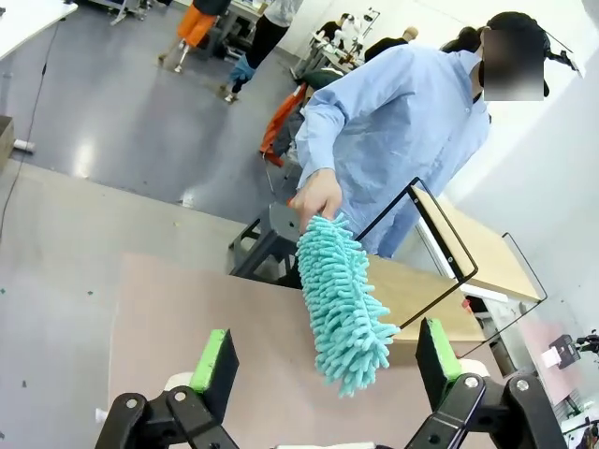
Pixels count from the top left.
- In this picture, how far from the camera is pixel (x=586, y=183)? (in m) Roughly is fine.
- 2.3 m.
- Work out how far pixel (x=277, y=432) is from the camera's viewpoint. (in m) Roughly is fine.
- 0.5 m.
- What's the additional depth of pixel (x=239, y=108) compared with pixel (x=372, y=420)? (in m) Roughly is fine.
- 2.7 m.
- Please estimate how far pixel (x=587, y=226) lies from pixel (x=277, y=432). (in m) Roughly is fine.
- 3.6 m.
